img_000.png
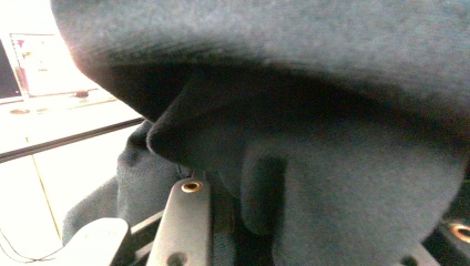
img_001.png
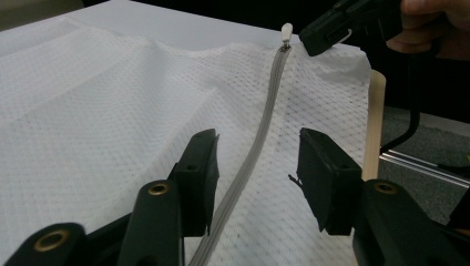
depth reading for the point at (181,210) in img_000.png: 71mm
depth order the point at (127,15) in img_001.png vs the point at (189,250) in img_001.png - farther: The point at (127,15) in img_001.png
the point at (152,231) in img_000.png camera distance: 74mm
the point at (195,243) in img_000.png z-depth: 59mm
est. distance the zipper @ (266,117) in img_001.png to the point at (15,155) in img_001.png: 214mm
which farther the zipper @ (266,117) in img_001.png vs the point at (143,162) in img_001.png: The zipper @ (266,117) in img_001.png
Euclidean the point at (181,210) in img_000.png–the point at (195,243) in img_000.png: 14mm
